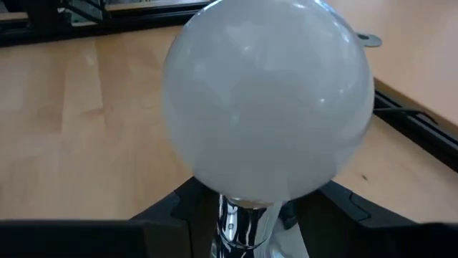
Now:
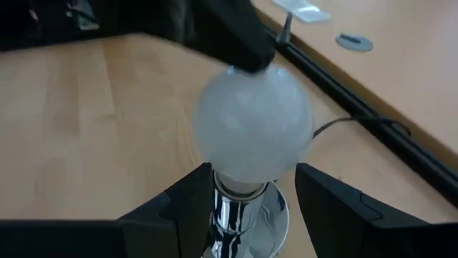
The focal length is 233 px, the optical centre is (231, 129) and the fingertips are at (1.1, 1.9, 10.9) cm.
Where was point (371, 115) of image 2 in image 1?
[394, 106]
